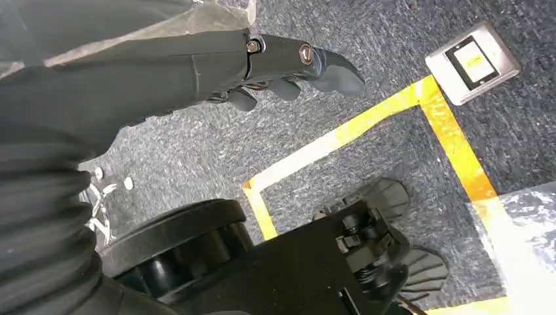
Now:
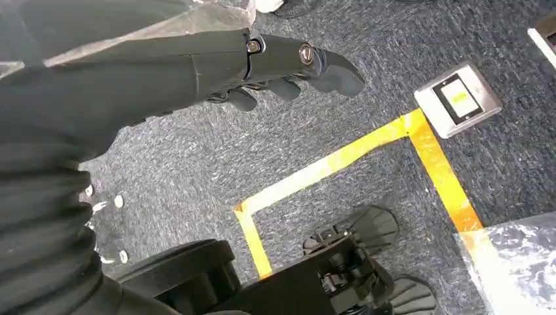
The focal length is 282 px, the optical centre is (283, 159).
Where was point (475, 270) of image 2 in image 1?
[488, 239]
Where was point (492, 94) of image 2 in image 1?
[509, 55]
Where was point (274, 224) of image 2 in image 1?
[283, 200]
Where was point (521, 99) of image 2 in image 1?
[541, 59]
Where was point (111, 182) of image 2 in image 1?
[119, 165]
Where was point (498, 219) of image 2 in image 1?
[513, 187]
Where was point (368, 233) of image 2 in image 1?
[378, 204]
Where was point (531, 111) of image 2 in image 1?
[551, 72]
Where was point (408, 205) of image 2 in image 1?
[419, 175]
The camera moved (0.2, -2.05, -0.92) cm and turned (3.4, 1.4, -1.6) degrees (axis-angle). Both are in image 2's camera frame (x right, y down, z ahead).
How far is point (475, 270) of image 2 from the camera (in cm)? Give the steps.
In image 1: (488, 239)
Lens distortion: small
With the camera's turn undone = (488, 239) rotated by (-3.4, -1.4, 1.6) degrees = (479, 262)
Disparity in y = 262 - 270 = -8 px, too small to triangulate
Estimated depth: about 54.1 cm
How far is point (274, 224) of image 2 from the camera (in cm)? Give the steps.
In image 1: (283, 200)
Lens distortion: small
With the camera's turn undone = (283, 200) rotated by (-3.4, -1.4, 1.6) degrees = (275, 217)
Disparity in y = 217 - 224 = -7 px, too small to triangulate
Estimated depth: about 73.9 cm
